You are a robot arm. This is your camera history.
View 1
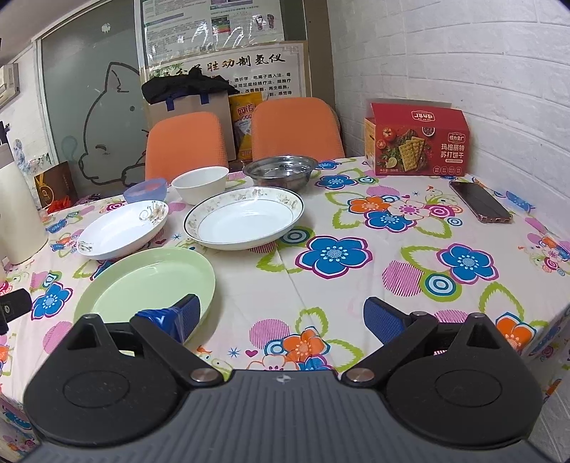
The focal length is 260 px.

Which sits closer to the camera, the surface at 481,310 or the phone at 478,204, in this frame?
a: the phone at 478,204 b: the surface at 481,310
b: the surface at 481,310

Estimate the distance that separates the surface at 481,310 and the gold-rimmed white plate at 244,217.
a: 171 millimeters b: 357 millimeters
b: 357 millimeters

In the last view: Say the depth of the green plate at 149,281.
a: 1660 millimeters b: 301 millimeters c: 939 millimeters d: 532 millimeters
b: 301 millimeters

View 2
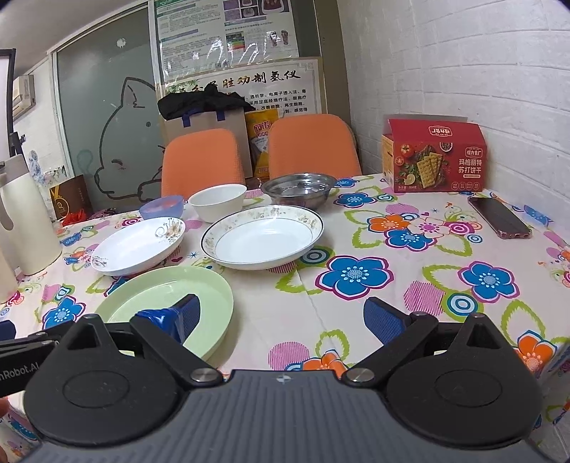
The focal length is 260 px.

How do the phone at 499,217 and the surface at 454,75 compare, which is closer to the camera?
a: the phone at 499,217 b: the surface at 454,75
a: the phone at 499,217

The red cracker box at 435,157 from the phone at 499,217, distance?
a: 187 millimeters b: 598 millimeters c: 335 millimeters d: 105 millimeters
a: 187 millimeters

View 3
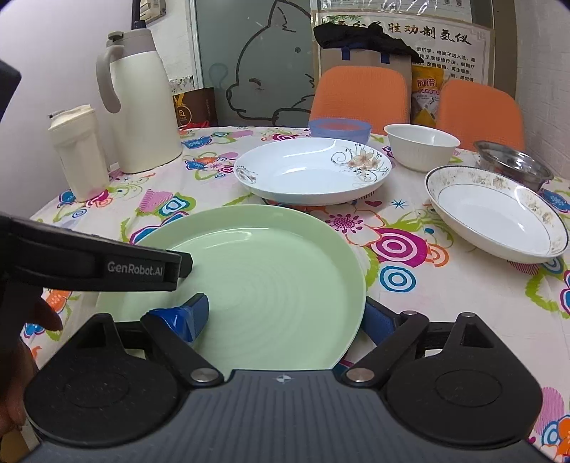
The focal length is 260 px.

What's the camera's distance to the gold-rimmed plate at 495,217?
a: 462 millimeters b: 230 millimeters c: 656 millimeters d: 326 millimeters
b: 230 millimeters

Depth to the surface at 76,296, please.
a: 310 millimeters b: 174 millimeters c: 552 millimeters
b: 174 millimeters

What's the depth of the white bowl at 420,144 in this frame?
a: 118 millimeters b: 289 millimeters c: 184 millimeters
b: 289 millimeters

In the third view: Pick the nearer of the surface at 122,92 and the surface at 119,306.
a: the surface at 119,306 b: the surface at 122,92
a: the surface at 119,306

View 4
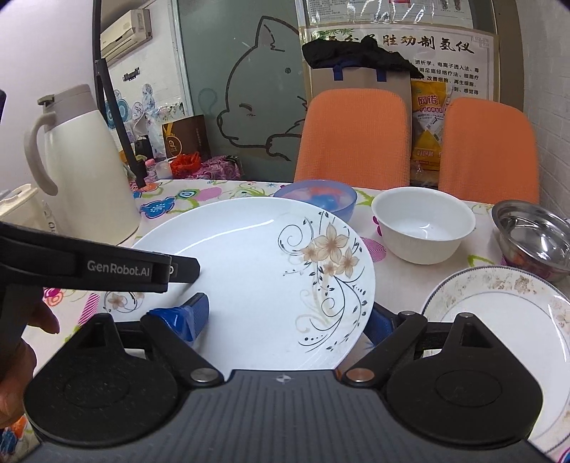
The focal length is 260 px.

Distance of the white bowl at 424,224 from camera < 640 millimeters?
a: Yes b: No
a: Yes

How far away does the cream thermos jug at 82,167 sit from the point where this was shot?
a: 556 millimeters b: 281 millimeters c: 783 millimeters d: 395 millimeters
b: 281 millimeters

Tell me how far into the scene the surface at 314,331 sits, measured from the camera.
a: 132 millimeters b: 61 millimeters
a: 132 millimeters

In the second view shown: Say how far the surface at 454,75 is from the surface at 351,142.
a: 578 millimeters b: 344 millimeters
a: 578 millimeters

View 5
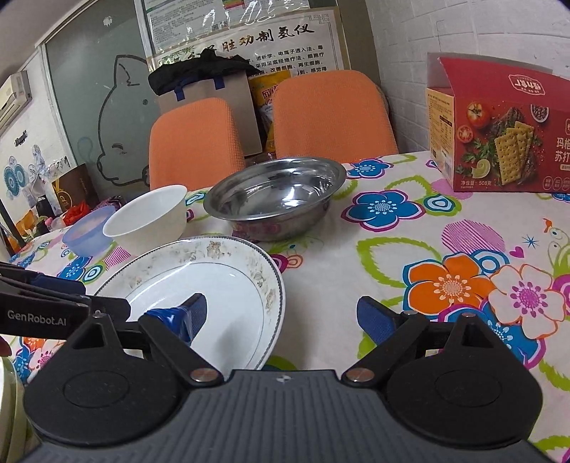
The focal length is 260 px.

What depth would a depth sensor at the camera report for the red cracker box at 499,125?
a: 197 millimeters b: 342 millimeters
a: 197 millimeters

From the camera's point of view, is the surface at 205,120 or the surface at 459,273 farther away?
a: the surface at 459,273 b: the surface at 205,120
b: the surface at 205,120

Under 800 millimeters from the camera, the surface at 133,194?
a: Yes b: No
b: No

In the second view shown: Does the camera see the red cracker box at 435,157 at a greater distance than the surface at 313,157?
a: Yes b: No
b: No

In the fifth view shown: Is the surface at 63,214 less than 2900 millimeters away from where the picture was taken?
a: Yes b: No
a: Yes

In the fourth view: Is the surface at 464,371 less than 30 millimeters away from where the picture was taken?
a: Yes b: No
b: No

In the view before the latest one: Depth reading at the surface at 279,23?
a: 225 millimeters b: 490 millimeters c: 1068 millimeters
c: 1068 millimeters

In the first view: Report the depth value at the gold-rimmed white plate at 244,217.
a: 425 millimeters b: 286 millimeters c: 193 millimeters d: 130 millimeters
a: 425 millimeters

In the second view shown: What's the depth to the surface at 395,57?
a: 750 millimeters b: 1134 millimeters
a: 750 millimeters

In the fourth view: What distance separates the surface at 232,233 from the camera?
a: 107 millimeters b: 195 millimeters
b: 195 millimeters

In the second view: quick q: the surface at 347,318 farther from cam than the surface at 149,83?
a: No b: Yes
a: No

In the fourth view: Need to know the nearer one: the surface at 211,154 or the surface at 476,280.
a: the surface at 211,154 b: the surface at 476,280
b: the surface at 476,280

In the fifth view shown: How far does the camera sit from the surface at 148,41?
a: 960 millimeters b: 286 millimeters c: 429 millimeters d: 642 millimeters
a: 960 millimeters

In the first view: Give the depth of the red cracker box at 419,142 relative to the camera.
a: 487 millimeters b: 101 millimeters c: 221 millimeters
a: 487 millimeters

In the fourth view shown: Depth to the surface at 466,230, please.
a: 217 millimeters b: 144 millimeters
a: 217 millimeters

